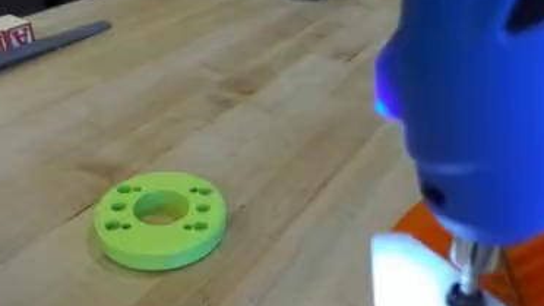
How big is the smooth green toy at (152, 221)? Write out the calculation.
True size ≈ 8.7 cm
Endpoints: (94, 221), (224, 221)
Apparent size = 224 - 94 = 130 px
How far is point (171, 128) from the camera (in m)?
0.497
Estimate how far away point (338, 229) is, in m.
0.416
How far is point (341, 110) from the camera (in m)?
0.566
